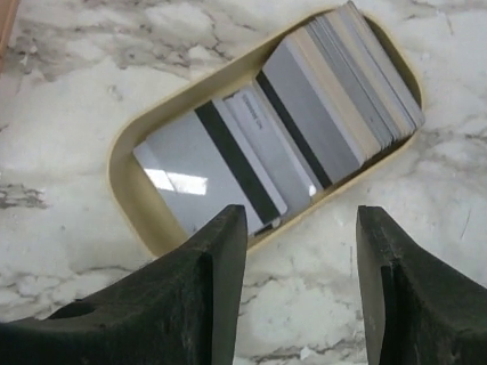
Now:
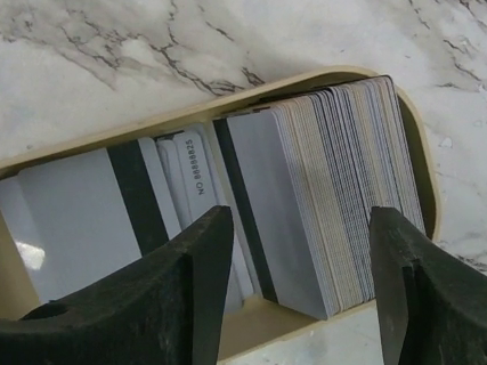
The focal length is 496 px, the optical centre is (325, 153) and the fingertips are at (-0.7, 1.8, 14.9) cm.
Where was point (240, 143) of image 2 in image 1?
[275, 83]
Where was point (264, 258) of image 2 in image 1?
[317, 162]
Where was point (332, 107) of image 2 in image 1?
[320, 30]
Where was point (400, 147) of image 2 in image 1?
[379, 51]
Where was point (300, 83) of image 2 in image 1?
[299, 29]
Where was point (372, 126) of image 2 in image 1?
[349, 34]
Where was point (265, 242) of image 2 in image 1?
[315, 150]
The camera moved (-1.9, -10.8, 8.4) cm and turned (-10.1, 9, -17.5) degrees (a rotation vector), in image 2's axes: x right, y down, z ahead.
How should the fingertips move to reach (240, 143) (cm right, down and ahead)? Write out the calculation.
Match in image 1: (275, 83)
Lens distortion: small
With the camera's turn undone = (275, 83) rotated by (10.1, -9, 17.5) degrees = (231, -37)
Shift in y = -37 - 143 = -180 px
Pixels from centre = -37 - 153 = -190 px
Depth = (focal length * move down - pixels from centre * move ahead) / shift = (496 * (-10.8) - (-190) * 8.4) / (-180) = (-5356.8 - (-1596)) / (-180) = -3760.8 / (-180) = 20.9 cm
Right of the camera = (x - centre x) * depth / focal length = (240 - 325) * 20.9 / 496 = -3.6 cm
Down from the camera = (y - centre y) * depth / focal length = (143 - 153) * 20.9 / 496 = -0.4 cm
From the fingertips = (right, down, depth) - fingertips = (-3.6, -0.4, 20.9) - (-0.7, 1.8, 14.9) = (-2.9, -2.2, 6.0) cm
Would closing now pinch that exact spot? no
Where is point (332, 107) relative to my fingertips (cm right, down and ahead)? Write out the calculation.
Match in image 1: (320, 30)
Lens distortion: small
With the camera's turn undone = (320, 30) rotated by (10.1, -9, 17.5) degrees = (294, -76)
Shift in y = -76 - 107 = -183 px
Pixels from centre = -76 - 153 = -229 px
Depth = (focal length * move down - pixels from centre * move ahead) / shift = (496 * (-10.8) - (-229) * 8.4) / (-183) = (-5356.8 - (-1923.6)) / (-183) = -3433.2 / (-183) = 18.8 cm
Right of the camera = (x - centre x) * depth / focal length = (332 - 325) * 18.8 / 496 = 0.3 cm
Down from the camera = (y - centre y) * depth / focal length = (107 - 153) * 18.8 / 496 = -1.7 cm
From the fingertips = (right, down, depth) - fingertips = (0.3, -1.7, 18.8) - (-0.7, 1.8, 14.9) = (1.0, -3.5, 3.9) cm
Would closing now pinch that exact spot? no
